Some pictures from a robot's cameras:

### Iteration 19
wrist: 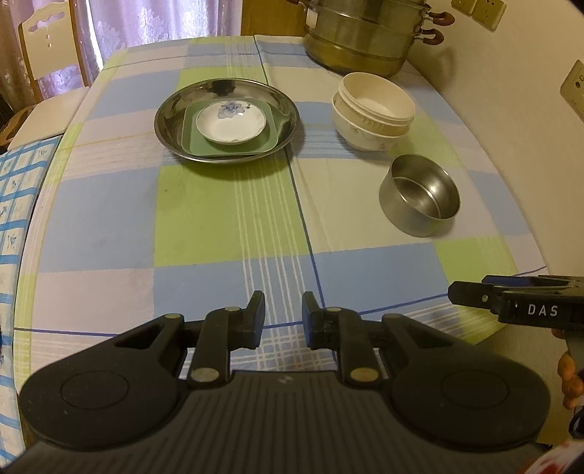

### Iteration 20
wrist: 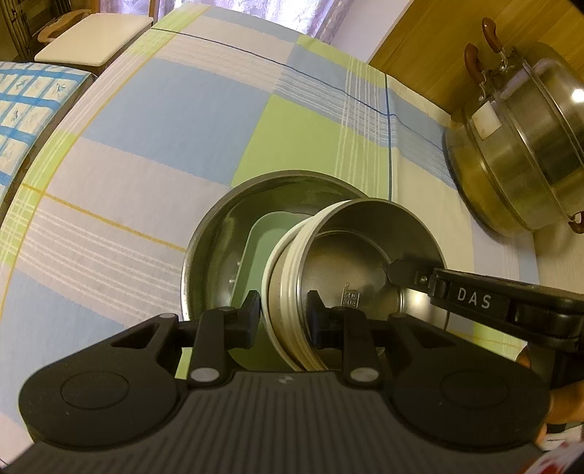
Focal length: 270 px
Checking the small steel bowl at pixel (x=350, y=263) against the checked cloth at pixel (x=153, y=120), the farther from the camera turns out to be the checked cloth.
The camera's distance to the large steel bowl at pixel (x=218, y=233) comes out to 20.3 cm.
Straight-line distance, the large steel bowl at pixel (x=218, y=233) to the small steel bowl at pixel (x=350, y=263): 10.0 cm.
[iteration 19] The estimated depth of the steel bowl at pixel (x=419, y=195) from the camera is 37.3 cm.
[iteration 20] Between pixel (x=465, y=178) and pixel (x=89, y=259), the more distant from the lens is pixel (x=465, y=178).
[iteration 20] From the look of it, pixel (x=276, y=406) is 5.0 cm from the camera.
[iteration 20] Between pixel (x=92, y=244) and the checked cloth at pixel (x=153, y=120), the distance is 14.2 cm.
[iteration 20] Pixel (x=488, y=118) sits 27.8 cm from the camera.
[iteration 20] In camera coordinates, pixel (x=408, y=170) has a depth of 34.3 cm.
